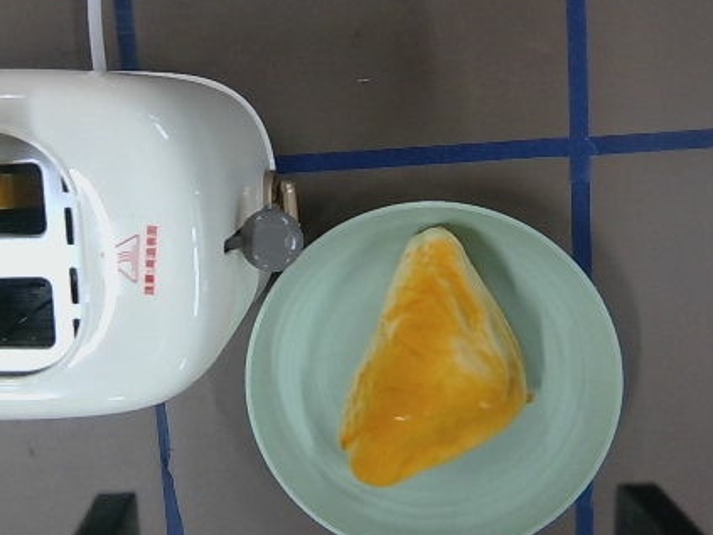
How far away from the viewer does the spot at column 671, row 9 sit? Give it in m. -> Approx. 0.403 m
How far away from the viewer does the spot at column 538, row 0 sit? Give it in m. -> Approx. 0.403 m
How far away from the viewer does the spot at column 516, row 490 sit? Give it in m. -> Approx. 0.449 m
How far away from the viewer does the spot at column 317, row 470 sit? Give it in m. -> Approx. 0.452 m
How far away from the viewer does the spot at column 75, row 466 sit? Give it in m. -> Approx. 0.465 m
